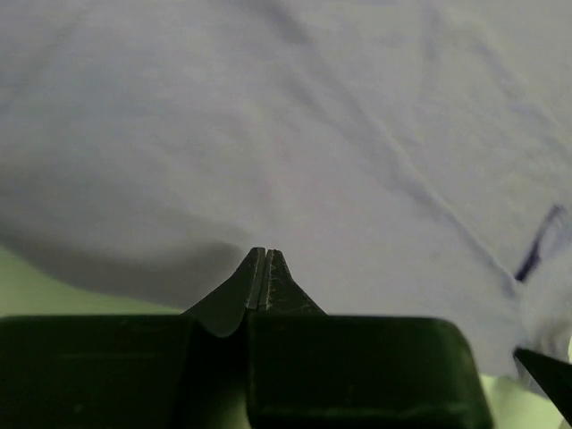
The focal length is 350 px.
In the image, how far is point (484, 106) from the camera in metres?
0.251

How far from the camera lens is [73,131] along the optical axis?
0.123 metres

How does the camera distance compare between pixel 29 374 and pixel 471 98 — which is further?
pixel 471 98

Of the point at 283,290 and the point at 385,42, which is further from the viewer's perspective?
the point at 385,42

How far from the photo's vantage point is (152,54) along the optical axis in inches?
5.09

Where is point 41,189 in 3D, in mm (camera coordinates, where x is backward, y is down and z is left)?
(-122, -10, 84)

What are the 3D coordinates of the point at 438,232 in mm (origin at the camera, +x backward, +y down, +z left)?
(-261, 11, -119)

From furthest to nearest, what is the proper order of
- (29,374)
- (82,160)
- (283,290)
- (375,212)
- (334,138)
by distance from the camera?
(375,212) > (334,138) > (82,160) > (283,290) > (29,374)

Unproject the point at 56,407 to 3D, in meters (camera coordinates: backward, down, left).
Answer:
(-0.029, 0.016, 0.019)

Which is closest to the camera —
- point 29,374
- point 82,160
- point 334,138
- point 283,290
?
point 29,374

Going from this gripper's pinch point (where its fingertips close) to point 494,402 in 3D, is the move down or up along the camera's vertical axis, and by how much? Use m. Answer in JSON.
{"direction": "down", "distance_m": 0.209}

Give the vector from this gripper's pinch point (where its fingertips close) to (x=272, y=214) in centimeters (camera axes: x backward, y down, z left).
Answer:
(-2.7, -1.9, -0.2)

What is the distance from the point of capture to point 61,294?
0.134 m

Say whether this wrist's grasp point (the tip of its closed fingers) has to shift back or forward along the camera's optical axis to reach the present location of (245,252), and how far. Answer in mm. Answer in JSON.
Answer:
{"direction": "forward", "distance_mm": 25}

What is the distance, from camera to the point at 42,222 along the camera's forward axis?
125 millimetres

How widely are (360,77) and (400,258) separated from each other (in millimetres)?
126

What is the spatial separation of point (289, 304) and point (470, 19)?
0.229m

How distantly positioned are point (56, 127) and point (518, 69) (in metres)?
0.304

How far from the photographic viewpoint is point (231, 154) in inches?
6.17

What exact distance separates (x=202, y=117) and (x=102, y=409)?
13.1cm

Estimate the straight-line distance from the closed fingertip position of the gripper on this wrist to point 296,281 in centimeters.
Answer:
5.3

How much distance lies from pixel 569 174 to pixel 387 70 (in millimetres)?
301

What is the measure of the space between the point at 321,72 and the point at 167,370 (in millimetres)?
164

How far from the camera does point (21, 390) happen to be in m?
0.030

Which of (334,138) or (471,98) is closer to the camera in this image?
(334,138)

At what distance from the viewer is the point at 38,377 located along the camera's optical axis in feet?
0.101

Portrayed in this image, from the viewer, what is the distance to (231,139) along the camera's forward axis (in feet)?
0.509
